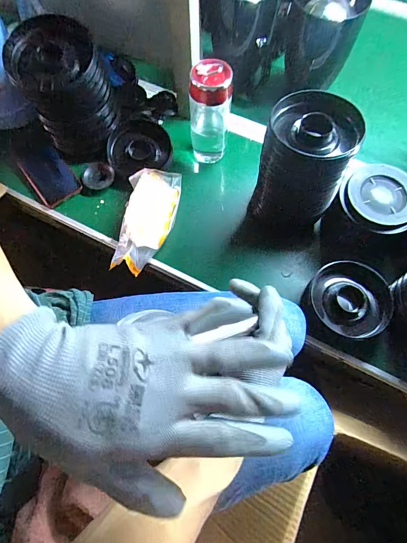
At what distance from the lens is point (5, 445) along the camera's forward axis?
0.32 meters

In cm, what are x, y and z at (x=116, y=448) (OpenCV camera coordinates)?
(-4.9, 9.9, 18.3)

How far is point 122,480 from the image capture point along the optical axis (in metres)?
0.19

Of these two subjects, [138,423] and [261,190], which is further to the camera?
[261,190]

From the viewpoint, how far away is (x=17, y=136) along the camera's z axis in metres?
0.69

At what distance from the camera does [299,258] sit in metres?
0.57

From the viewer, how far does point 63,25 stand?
1.656 ft

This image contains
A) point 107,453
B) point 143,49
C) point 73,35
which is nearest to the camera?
point 107,453

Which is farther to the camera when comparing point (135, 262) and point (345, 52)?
point (345, 52)

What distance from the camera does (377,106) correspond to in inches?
30.16

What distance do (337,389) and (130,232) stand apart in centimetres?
51.7

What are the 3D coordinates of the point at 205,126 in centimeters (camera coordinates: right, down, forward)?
(0.5, -27.0, 61.1)

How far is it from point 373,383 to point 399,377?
0.16 meters

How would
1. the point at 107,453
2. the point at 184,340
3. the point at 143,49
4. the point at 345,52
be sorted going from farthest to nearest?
the point at 143,49
the point at 345,52
the point at 184,340
the point at 107,453

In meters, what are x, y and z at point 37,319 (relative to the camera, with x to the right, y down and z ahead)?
(-0.105, 0.030, 0.207)

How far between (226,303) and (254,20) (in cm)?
66.7

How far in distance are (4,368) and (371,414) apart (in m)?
0.67

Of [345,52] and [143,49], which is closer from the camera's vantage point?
[345,52]

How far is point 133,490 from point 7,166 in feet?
2.56

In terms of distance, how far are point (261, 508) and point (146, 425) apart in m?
0.41

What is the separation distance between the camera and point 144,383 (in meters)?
0.19

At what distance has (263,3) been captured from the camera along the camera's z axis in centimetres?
61.0

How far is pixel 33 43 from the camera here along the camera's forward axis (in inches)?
20.27
